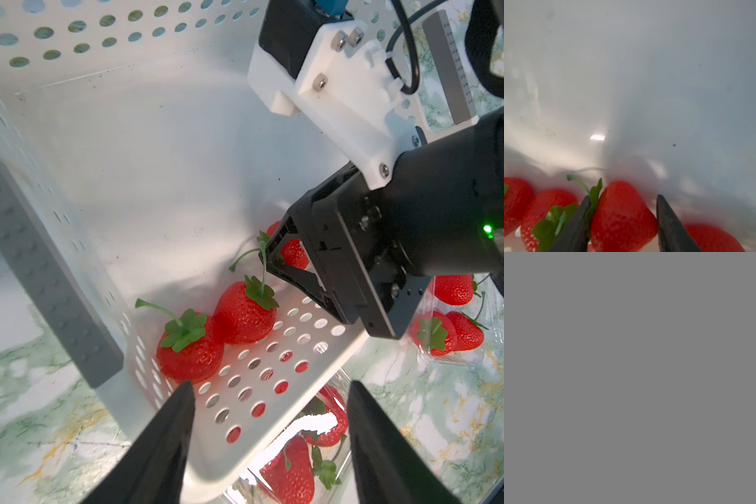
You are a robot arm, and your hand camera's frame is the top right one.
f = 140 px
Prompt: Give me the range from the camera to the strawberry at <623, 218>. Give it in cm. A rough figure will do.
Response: 7 centimetres or so.

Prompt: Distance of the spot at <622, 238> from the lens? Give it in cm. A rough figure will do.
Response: 7 centimetres from the camera.

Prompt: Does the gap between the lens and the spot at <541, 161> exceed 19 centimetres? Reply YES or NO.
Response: NO

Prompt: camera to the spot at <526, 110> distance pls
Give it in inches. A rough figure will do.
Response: That's 3 inches.

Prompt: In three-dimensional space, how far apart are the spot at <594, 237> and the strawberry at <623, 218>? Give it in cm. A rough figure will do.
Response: That's roughly 2 centimetres.

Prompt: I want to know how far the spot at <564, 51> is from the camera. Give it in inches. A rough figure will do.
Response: Maybe 3 inches.

